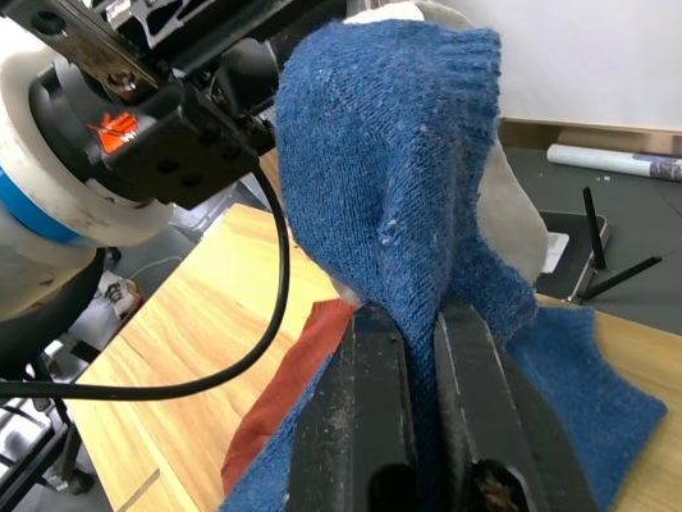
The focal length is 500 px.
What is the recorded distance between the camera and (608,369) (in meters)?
0.268

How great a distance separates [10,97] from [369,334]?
0.420 feet

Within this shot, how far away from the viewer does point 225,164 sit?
158mm

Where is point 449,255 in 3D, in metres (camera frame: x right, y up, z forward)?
(0.020, 0.000, 0.093)

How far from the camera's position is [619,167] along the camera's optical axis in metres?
1.133

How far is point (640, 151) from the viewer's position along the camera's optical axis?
3.691 feet

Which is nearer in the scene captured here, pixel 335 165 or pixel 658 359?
pixel 335 165

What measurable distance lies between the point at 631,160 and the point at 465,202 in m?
1.206

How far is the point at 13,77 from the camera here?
0.475 ft

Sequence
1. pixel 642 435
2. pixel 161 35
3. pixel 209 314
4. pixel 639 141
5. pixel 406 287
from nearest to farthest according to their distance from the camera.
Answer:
pixel 406 287 → pixel 161 35 → pixel 642 435 → pixel 209 314 → pixel 639 141

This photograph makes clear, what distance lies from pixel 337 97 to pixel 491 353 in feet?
0.179

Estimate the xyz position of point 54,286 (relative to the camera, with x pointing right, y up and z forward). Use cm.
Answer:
(-10.0, -1.1, 17.9)

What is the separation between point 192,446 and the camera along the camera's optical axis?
17.68 inches

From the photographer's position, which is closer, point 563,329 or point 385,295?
point 385,295

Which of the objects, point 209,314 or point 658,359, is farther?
point 209,314

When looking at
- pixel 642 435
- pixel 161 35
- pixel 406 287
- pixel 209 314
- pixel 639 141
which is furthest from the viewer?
pixel 639 141

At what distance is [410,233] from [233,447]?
34.4 centimetres

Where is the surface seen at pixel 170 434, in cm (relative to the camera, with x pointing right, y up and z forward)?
(-15.9, -16.7, 47.4)

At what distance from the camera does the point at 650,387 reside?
0.880 feet

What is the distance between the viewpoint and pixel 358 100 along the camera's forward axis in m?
0.092

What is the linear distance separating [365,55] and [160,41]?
64mm

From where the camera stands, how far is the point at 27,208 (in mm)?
151

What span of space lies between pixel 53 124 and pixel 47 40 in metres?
0.036
